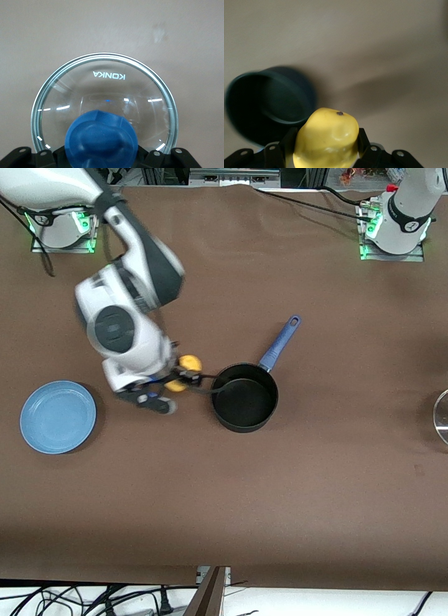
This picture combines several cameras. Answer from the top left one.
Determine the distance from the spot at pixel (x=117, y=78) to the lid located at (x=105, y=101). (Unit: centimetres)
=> ~4.1 cm
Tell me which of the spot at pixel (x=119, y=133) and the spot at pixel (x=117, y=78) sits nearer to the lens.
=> The spot at pixel (x=119, y=133)
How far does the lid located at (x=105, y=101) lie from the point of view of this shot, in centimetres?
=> ~21.6 cm
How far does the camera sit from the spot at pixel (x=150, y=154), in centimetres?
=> ~10.9 cm
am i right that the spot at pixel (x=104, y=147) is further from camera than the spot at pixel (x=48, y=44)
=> No
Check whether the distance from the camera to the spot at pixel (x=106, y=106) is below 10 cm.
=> No
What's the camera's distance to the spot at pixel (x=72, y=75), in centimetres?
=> ~20.9 cm
